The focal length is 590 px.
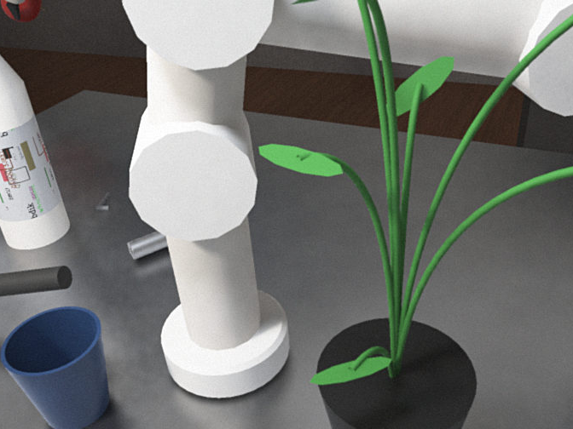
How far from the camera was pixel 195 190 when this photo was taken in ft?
1.291

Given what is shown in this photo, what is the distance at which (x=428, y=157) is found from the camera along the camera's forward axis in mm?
824

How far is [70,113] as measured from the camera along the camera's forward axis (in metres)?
1.062

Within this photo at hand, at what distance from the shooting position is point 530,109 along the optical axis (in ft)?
5.195

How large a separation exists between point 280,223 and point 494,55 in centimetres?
36.6

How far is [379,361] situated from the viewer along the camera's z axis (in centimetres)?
32.8

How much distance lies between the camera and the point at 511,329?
53.6cm

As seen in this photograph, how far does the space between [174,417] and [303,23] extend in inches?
12.77

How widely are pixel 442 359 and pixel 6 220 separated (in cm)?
52.6

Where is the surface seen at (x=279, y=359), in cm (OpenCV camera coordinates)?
(-0.6, 12.4, 50.4)

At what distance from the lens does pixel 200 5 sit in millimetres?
331

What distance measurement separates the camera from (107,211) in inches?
30.09

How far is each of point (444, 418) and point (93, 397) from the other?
0.905 ft

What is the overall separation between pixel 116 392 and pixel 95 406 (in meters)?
0.033

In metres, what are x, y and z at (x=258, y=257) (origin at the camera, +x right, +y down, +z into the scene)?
(-0.031, 0.048, 0.657)

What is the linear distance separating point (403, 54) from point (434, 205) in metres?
0.134

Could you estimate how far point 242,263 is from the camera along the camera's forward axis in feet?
1.513

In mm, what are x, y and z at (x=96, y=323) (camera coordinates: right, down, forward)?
(-151, 87, 469)
